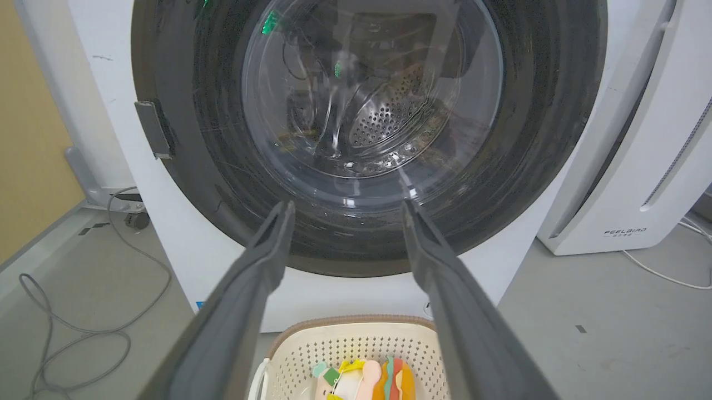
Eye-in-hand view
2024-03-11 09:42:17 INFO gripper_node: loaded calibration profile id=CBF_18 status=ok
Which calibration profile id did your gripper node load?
CBF_18
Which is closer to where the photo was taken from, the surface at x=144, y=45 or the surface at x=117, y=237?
the surface at x=144, y=45
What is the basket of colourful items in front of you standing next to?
The basket is on the floor right in front of the washing machine.
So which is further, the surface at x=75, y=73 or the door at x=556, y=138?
the surface at x=75, y=73
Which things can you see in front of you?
I can see a front-loading washing machine, a basket with colourful items in it, a white appliance on the right, and cables on the grey floor.
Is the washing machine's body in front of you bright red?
No, the washing machine's body is white, with a dark ring around its round door.
